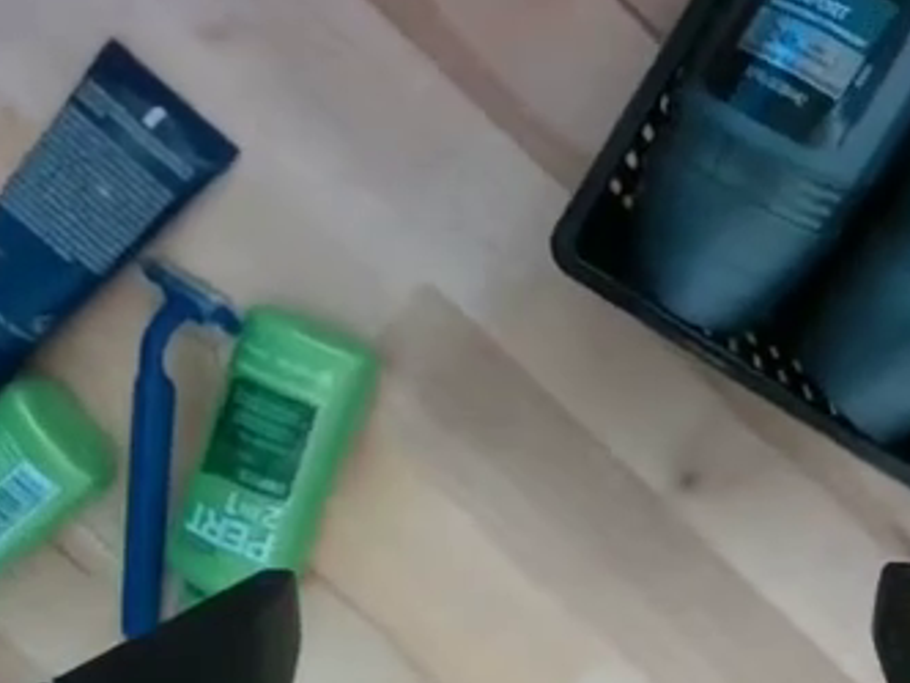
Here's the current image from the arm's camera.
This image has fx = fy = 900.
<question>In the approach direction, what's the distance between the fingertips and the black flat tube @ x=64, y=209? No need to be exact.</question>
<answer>15 centimetres</answer>
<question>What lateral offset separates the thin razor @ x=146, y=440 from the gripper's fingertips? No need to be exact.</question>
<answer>12 centimetres to the left</answer>
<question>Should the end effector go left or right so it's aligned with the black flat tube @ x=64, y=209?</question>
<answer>Left</answer>
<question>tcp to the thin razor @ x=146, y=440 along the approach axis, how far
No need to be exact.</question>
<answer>14 centimetres</answer>
